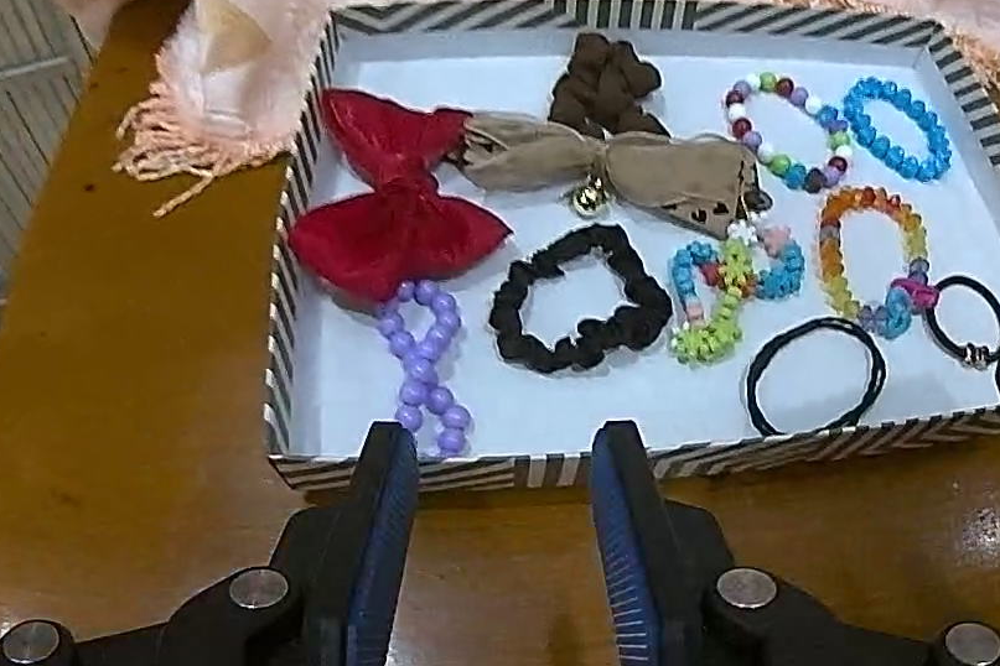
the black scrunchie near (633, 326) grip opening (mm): 64
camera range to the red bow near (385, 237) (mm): 286
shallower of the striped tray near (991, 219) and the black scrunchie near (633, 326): black scrunchie
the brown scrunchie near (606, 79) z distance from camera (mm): 340
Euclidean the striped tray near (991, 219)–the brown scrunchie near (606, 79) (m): 0.206
